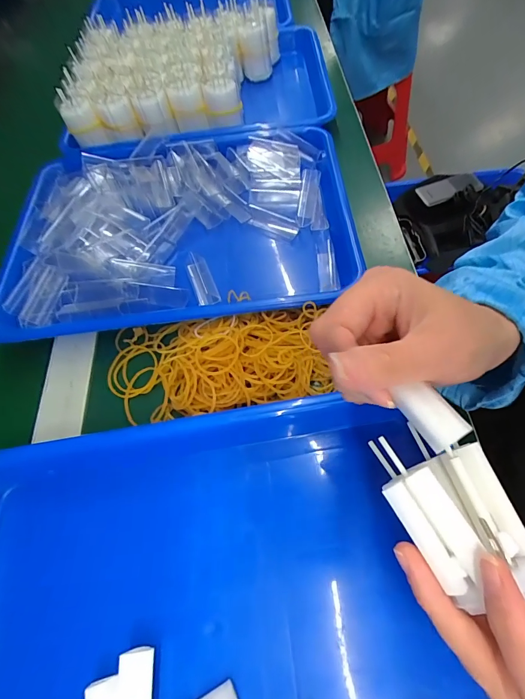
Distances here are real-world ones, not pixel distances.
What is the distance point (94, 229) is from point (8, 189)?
1065 millimetres

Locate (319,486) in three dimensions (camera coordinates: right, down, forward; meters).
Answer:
(0.040, 0.096, 0.242)

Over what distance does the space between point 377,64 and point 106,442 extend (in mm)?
1337

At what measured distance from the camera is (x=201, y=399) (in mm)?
271

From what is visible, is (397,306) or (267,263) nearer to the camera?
(397,306)

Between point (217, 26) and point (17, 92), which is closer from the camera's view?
point (217, 26)

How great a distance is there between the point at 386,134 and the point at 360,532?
1.90m

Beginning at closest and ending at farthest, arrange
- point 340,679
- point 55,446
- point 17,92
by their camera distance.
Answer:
1. point 340,679
2. point 55,446
3. point 17,92

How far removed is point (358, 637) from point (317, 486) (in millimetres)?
86

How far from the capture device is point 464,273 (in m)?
0.22

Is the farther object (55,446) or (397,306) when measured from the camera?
(55,446)

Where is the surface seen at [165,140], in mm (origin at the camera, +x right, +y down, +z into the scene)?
(-103, -225, 408)

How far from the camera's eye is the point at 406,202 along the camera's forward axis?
0.72 meters

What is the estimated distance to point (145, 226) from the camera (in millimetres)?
374

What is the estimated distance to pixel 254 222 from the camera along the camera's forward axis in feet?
1.25

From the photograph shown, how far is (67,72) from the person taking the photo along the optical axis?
17.47 inches

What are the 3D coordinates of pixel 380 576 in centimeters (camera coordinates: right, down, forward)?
(7.3, 14.0, 20.9)

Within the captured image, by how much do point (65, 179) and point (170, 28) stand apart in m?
0.26

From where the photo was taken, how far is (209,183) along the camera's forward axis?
0.38 m

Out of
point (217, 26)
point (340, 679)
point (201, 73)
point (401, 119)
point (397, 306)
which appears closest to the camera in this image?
point (397, 306)

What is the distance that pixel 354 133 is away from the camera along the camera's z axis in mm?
763

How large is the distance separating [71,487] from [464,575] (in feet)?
0.78

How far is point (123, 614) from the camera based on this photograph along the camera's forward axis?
0.707 ft
